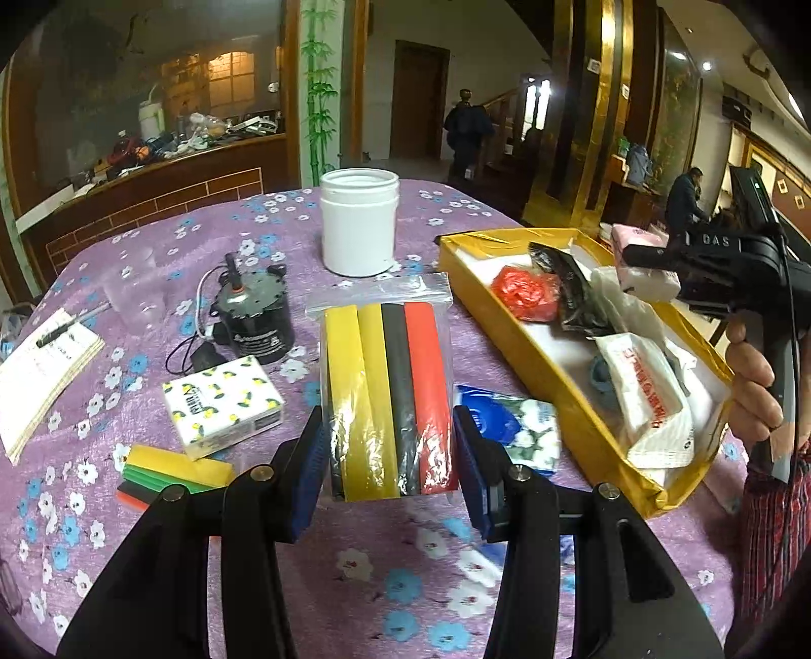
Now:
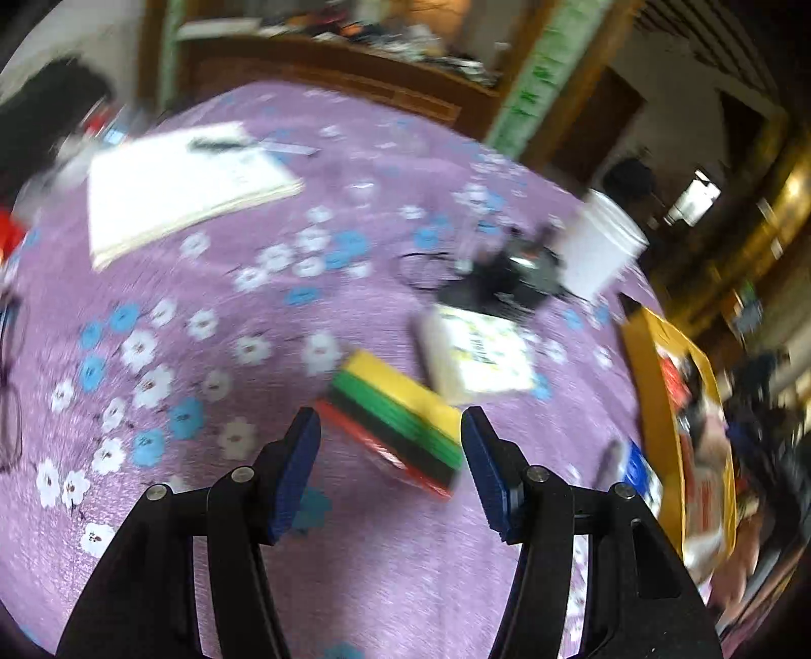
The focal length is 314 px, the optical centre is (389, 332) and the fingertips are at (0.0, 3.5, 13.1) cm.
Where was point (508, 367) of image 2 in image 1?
[232, 403]
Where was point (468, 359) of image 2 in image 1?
[184, 417]
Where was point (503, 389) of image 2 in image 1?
[228, 425]
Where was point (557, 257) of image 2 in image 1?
[279, 268]
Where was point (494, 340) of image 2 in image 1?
[216, 385]
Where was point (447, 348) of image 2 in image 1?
[171, 416]
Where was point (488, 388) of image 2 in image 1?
[208, 432]
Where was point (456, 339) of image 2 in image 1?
[173, 405]
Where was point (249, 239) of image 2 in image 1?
[80, 399]
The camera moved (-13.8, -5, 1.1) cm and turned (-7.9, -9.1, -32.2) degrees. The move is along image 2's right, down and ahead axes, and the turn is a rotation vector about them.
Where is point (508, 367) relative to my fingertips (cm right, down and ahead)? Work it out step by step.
Same point in image 1: (232, 403)
Lens distortion: too large to triangulate
Depth by eye ≈ 16.8 cm
Right of the camera ≈ 6.8 cm
Down from the camera ≈ 2.0 cm
Offset = (right, down, depth) - fingertips = (6.8, 2.0, 16.8) - (0.0, 3.5, 13.1) = (6.8, -1.5, 3.7) cm
Between the fingers? no
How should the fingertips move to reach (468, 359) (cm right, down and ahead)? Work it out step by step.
Same point in image 1: (184, 417)
Lens distortion: too large to triangulate
Depth by eye ≈ 15.3 cm
Right of the camera = (x - centre x) × depth / focal length = (468 - 389) × 15.3 / 314 = 3.8 cm
Down from the camera = (y - centre y) × depth / focal length = (359 - 332) × 15.3 / 314 = 1.3 cm
Offset = (right, down, depth) - fingertips = (3.8, 1.3, 15.3) - (0.0, 3.5, 13.1) = (3.8, -2.2, 2.2) cm
Between the fingers? no
